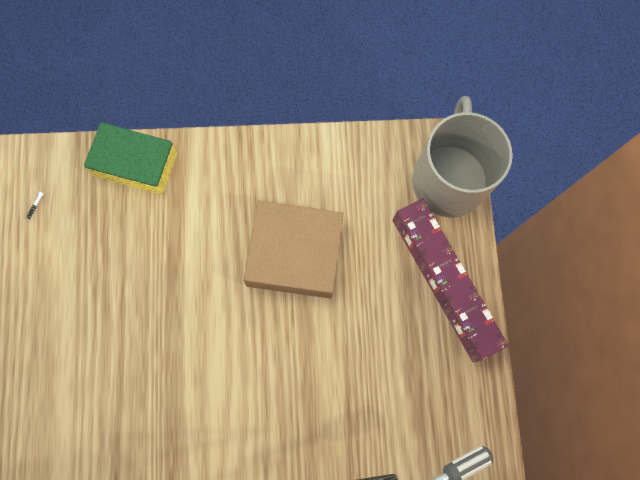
1. What's the difference between how far the spot at pixel [167, 66] is and how far the box @ [294, 249] is from the camera, in centimetres? Return JSON.
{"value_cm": 97.2}
2. What's the difference between how far the spot at pixel [512, 341] is and how far the spot at pixel [492, 327] is from the camera, in centimetres? Return JSON.
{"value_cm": 78.6}
3. What's the difference between how far the spot at pixel [620, 245] is and how far the spot at pixel [509, 402] is from the camera, in centimetres? Return JSON.
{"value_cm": 26.0}
